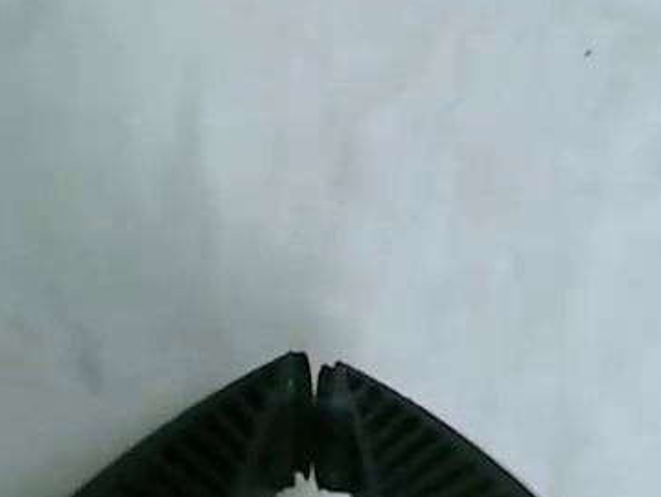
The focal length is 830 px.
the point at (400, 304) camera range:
15 centimetres
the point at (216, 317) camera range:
15 centimetres
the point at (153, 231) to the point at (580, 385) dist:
8 centimetres
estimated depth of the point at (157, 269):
15 centimetres
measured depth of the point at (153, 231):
15 centimetres
